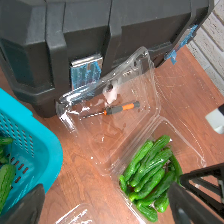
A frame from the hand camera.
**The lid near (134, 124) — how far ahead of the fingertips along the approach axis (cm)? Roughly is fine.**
19

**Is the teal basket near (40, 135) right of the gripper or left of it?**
left

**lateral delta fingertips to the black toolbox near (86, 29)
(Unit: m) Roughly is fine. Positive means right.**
-0.02

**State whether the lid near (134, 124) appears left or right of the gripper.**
right

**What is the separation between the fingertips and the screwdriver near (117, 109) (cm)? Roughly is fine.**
21

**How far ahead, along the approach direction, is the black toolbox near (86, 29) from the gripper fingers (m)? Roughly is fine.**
0.08

